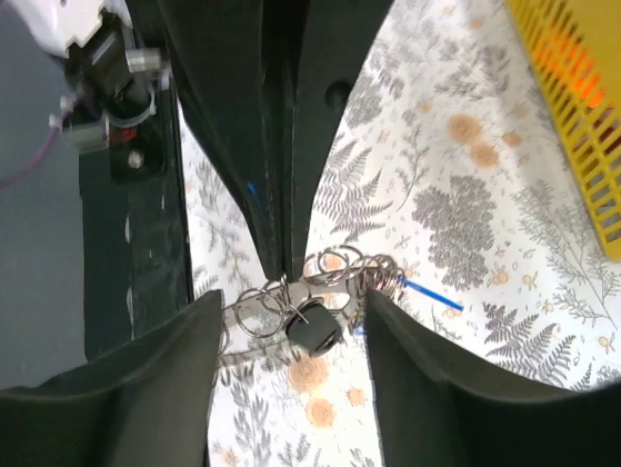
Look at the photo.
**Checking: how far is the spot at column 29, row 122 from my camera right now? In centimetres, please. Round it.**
57cm or so.

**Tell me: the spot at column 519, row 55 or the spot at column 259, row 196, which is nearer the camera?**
It's the spot at column 259, row 196.

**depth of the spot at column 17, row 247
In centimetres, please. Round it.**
51cm.

